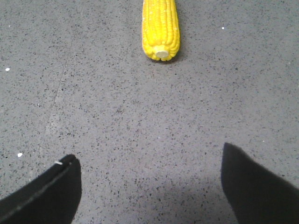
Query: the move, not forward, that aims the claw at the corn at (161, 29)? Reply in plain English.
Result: Needs 1.2 cm right and 6.0 cm up to point at the corn at (161, 29).
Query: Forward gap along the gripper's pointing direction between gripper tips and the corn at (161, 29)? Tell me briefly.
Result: Around 21.4 cm to go.
